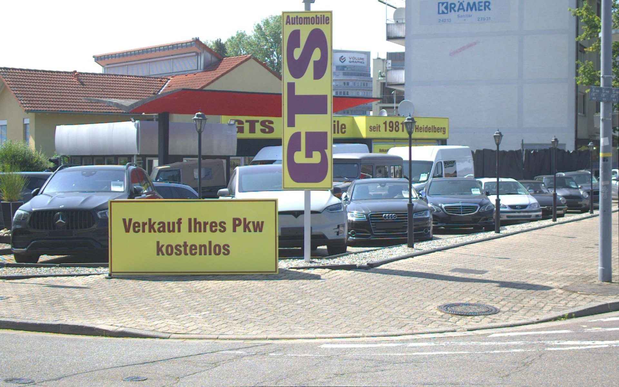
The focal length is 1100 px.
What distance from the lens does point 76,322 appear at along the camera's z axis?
12062mm

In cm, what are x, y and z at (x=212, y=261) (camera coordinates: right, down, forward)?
(-134, 100, 1552)

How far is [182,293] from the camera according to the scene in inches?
557

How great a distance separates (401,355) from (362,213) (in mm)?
13113

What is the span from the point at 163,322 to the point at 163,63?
5265cm

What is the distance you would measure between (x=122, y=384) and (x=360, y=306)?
518 cm

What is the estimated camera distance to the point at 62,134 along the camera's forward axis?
53997 mm

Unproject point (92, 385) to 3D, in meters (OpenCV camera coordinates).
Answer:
(-1.68, 1.51, 8.60)

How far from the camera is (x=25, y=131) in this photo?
5563cm

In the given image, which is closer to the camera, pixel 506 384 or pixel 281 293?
pixel 506 384

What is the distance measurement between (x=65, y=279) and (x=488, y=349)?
24.2 ft

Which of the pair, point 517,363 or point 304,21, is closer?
point 517,363

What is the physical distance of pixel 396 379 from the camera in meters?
8.80

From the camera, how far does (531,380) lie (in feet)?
28.6

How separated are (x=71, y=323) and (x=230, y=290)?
2.90 metres

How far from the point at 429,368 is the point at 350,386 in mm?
1264

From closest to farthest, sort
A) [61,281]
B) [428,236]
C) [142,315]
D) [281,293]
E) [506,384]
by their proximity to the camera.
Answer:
1. [506,384]
2. [142,315]
3. [281,293]
4. [61,281]
5. [428,236]

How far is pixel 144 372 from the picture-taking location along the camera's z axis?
30.0 ft

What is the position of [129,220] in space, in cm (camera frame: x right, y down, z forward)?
(-252, 44, 1559)

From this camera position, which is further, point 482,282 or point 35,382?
point 482,282

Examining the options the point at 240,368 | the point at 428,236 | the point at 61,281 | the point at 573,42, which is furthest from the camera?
the point at 573,42

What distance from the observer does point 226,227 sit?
1549cm

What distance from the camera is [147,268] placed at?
15581 millimetres
